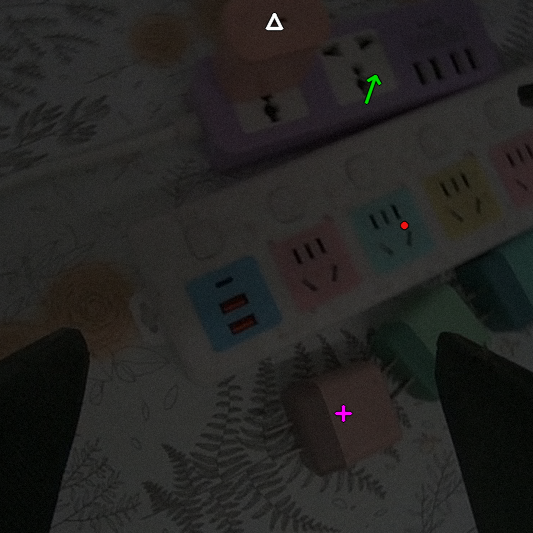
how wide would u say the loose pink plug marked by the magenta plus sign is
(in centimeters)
4.8

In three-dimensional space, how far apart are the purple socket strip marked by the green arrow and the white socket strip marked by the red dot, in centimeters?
7.6

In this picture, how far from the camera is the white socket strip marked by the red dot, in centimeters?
27.3

